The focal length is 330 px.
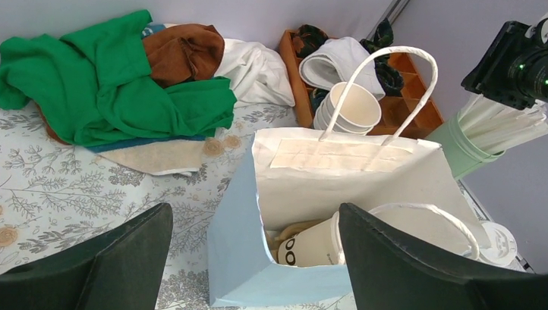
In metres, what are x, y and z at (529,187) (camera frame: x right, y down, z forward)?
(0.540, 0.069, 0.702)

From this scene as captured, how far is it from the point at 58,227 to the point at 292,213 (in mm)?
323

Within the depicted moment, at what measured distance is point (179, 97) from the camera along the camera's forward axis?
1.633ft

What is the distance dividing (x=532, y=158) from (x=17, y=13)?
940 mm

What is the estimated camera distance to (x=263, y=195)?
39.4 cm

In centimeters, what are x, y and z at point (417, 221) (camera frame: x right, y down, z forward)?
(16.1, 7.5, 37.0)

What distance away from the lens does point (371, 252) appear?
107 mm

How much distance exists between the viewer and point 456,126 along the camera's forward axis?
58.3 centimetres

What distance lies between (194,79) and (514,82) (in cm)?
44.9

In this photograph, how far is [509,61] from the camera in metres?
0.446

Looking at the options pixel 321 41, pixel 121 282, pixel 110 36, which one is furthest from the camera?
pixel 321 41

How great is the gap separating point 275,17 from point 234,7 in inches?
4.25

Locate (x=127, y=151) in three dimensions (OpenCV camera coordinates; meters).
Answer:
(-0.227, -0.006, 0.496)

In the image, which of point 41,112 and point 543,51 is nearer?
point 543,51

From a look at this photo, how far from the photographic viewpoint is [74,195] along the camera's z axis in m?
0.456

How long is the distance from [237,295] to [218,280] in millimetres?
37

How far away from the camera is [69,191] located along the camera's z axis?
45.6cm

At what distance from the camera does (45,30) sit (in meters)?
0.470

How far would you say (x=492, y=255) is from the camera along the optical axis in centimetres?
60.2

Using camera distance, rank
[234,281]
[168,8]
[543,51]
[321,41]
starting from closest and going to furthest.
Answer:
[234,281] → [543,51] → [168,8] → [321,41]

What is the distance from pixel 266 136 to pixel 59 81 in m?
0.324

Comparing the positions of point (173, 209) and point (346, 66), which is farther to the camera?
point (346, 66)

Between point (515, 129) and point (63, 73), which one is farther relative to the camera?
point (515, 129)
